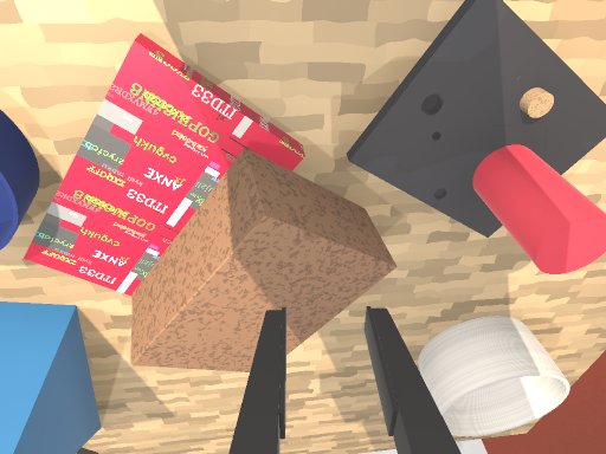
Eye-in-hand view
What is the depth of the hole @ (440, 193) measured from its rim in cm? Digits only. 0.3
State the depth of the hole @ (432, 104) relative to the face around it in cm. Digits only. 0.6
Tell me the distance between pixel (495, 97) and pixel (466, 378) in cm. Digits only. 20.4
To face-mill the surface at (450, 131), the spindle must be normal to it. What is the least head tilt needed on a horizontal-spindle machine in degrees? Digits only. 90
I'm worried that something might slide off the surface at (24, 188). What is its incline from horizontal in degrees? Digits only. 86
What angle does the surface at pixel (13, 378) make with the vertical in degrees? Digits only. 0
